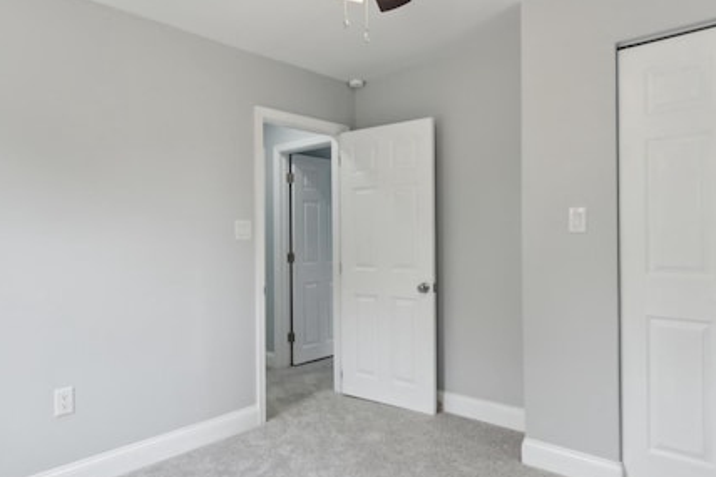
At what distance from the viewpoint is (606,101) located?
251 centimetres

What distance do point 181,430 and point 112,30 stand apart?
2.25 m

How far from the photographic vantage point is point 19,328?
7.52 feet

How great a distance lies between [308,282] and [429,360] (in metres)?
1.74

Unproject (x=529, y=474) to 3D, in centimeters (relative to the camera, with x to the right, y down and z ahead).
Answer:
(86, 119, 269)

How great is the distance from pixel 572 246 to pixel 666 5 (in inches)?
45.8

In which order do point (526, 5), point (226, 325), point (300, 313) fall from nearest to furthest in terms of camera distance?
point (526, 5)
point (226, 325)
point (300, 313)

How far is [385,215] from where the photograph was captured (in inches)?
146

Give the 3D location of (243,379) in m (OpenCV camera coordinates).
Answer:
(-0.74, 0.90, 3.28)

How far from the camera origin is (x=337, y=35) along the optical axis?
3.09 m

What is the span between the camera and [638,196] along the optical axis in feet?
8.09

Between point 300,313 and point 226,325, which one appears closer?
point 226,325

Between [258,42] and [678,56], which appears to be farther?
[258,42]

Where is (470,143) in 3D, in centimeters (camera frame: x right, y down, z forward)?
(74, -64, 342)

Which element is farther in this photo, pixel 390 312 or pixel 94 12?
pixel 390 312

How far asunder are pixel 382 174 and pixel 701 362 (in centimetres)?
216

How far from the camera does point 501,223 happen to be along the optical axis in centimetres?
331

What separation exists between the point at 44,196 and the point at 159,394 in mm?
1237

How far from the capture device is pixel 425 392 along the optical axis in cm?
354

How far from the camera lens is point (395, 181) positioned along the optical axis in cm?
365

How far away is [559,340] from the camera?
8.81ft

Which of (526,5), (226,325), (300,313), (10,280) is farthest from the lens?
(300,313)

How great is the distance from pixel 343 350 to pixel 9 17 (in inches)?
117
